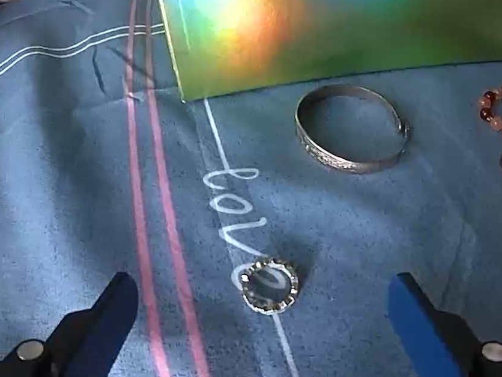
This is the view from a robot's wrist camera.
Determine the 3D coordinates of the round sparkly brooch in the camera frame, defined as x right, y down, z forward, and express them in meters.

(0.003, 0.043, 0.140)

